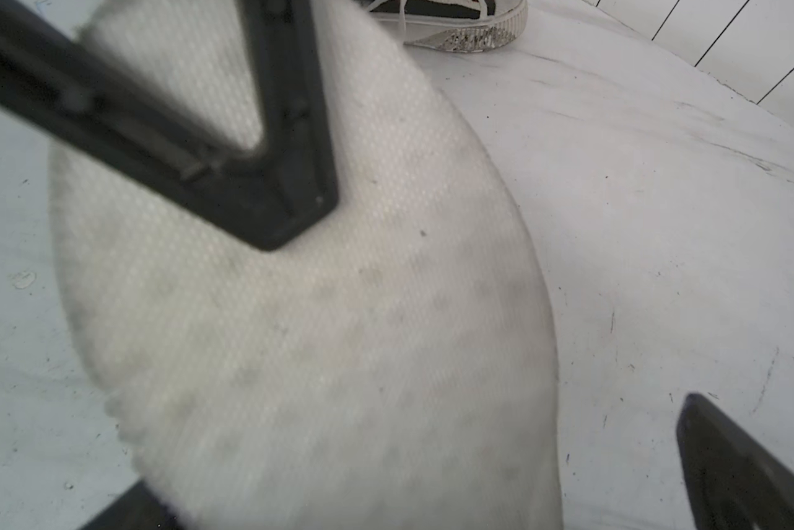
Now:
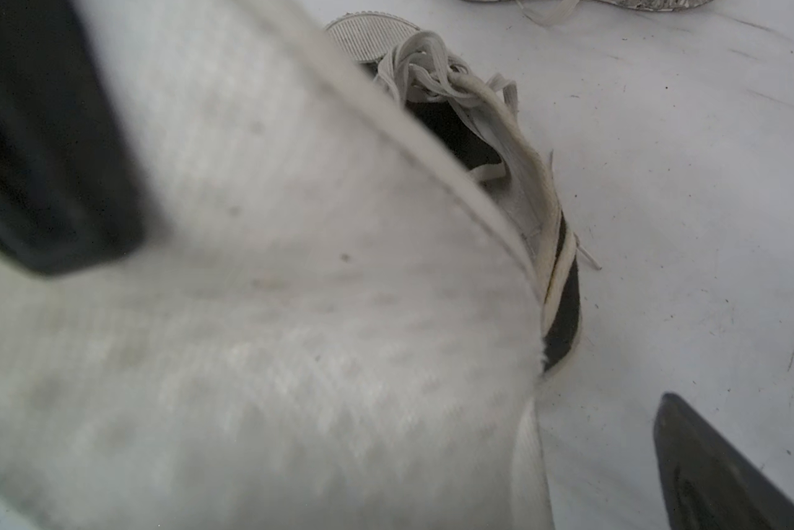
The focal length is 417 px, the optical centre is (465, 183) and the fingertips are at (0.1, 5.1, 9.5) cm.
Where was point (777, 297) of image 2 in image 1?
[595, 275]
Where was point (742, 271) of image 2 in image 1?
[567, 260]
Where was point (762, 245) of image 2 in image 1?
[578, 235]
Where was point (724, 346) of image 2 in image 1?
[563, 326]
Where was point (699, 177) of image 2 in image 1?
[523, 188]
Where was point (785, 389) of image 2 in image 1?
[611, 348]
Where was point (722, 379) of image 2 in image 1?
[566, 355]
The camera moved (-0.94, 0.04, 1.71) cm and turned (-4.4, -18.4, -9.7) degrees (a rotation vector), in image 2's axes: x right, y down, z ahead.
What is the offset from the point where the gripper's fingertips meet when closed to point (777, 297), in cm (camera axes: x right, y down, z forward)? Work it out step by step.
In image 1: (595, 275)
Lens distortion: small
Without the rotation = (595, 275) rotated by (4.4, 18.4, 9.7) degrees = (741, 290)
Disparity in x = 741 - 777 = -36 px
Pixels from centre = 741 - 465 = 276 px
Depth = (focal length * move right - pixels from centre * move ahead) / disparity = (417 * (-0.94) - 276 * 1.71) / (-36) = (-391.98 - 471.96) / (-36) = -863.94 / (-36) = 24.0 cm
Right of the camera ≈ 18.1 cm
Down from the camera ≈ 6.1 cm
Offset = (right, down, depth) - fingertips = (18.1, 6.1, 24.0) - (0.1, 5.1, 9.5) = (18.0, 1.0, 14.5) cm
Between the fingers? no
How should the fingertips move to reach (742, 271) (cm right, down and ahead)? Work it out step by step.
In image 1: (567, 260)
Lens distortion: small
Without the rotation = (567, 260) rotated by (4.4, 18.4, 9.7) degrees = (709, 266)
Disparity in x = 709 - 742 = -33 px
Pixels from centre = 709 - 465 = 244 px
Depth = (focal length * move right - pixels from centre * move ahead) / disparity = (417 * (-0.94) - 244 * 1.71) / (-33) = (-391.98 - 417.24) / (-33) = -809.22 / (-33) = 24.5 cm
Right of the camera ≈ 16.4 cm
Down from the camera ≈ 4.8 cm
Offset = (right, down, depth) - fingertips = (16.4, 4.8, 24.5) - (0.1, 5.1, 9.5) = (16.3, -0.3, 15.0) cm
Between the fingers? no
